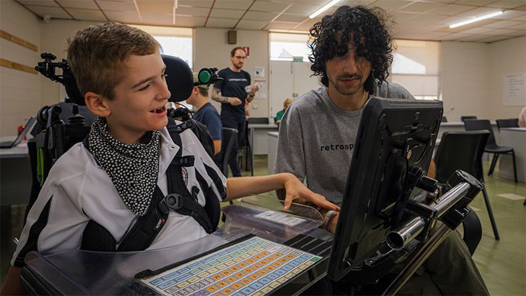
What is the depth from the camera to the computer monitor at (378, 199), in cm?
50.8
